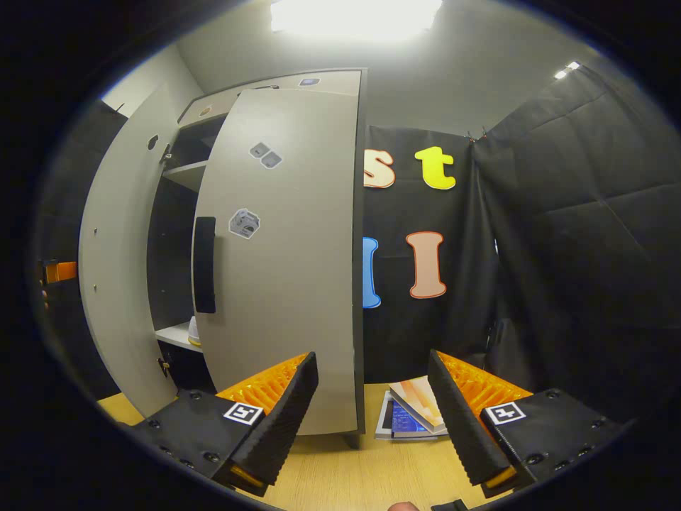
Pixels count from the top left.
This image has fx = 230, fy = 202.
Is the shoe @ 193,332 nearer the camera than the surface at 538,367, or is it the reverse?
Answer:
The shoe @ 193,332 is in front.
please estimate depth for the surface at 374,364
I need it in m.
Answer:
Close to 0.817 metres.
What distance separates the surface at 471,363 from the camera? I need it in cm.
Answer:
Roughly 74.8 centimetres.
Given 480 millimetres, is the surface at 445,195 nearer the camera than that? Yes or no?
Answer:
No.
